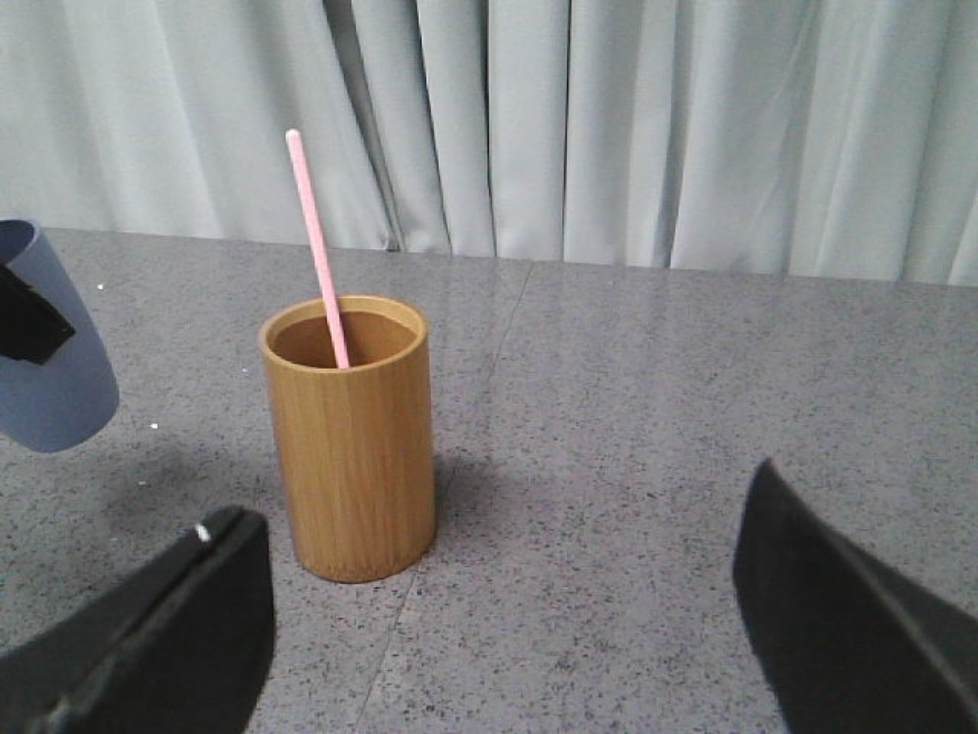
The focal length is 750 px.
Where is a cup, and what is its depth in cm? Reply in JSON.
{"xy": [352, 427], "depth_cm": 34.9}
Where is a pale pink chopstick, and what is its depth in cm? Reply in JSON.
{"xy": [294, 138], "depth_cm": 38.8}
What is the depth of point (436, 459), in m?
0.49
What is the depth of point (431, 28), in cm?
69.7
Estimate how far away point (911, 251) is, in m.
0.72
